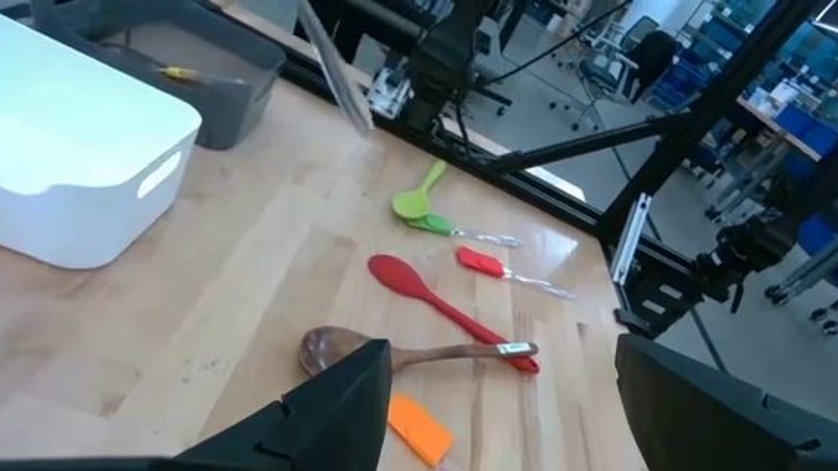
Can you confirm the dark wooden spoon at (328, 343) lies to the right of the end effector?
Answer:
no
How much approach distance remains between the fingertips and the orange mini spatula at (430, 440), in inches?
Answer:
roughly 7.6 in
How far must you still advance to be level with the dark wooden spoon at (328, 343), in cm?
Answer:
roughly 21.2 cm
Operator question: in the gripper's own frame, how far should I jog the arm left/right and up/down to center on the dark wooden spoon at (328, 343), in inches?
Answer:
4.1 in to the left, 4.5 in down
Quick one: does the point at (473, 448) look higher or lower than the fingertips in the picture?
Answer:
lower
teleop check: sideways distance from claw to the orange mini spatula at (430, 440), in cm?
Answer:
3.0 cm to the left
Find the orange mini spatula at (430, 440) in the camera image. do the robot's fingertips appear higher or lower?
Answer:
higher
